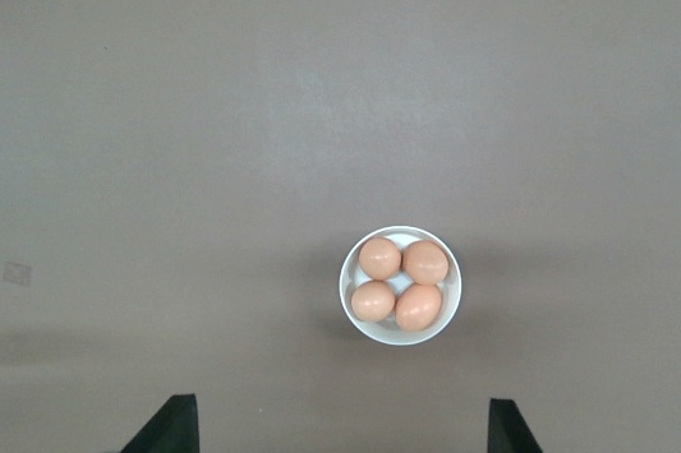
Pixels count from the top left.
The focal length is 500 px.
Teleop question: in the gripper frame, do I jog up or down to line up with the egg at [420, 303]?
Down.
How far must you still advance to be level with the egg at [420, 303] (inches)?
12.6 in.
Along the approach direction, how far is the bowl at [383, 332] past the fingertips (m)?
0.326 m.
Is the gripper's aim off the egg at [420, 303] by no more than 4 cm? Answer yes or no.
No.
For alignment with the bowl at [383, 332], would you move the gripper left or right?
Right.
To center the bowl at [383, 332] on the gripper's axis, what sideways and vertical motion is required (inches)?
0.7 in to the right, 3.2 in down.
